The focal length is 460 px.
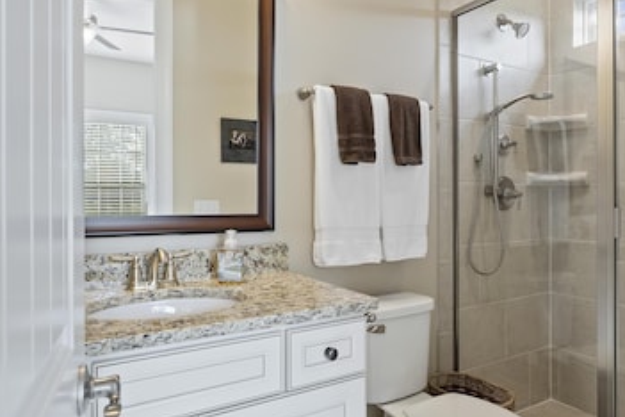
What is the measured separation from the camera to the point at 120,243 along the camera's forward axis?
4.65 ft

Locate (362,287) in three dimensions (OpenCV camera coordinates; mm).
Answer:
(206, 322, 1870)

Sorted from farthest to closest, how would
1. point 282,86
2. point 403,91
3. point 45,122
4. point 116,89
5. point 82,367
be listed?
point 403,91 > point 282,86 > point 116,89 > point 82,367 > point 45,122

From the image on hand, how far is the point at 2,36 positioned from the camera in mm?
312

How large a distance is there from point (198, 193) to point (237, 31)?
0.58 m

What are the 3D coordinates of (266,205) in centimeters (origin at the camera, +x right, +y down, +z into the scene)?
(-16, -1, 164)

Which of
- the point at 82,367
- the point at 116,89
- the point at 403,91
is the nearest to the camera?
the point at 82,367

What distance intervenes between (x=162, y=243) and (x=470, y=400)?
115 centimetres

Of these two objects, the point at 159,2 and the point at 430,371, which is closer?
the point at 159,2

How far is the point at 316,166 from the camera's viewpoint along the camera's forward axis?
1.67 metres

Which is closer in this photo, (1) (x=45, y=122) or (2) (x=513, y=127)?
(1) (x=45, y=122)

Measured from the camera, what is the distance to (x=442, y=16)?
2094mm

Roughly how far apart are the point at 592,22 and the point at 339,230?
129 cm

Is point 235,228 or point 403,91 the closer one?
point 235,228

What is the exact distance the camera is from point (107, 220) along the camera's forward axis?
4.57ft

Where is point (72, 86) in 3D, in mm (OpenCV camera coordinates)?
(-292, -149, 574)

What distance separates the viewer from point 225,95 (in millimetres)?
1586

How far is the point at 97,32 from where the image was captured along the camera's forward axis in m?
1.39

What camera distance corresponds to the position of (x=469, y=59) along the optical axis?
6.93ft

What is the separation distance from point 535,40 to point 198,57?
1.50 meters

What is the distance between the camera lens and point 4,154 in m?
0.32

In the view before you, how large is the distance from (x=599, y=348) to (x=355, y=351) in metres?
1.08

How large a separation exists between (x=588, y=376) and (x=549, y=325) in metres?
0.27
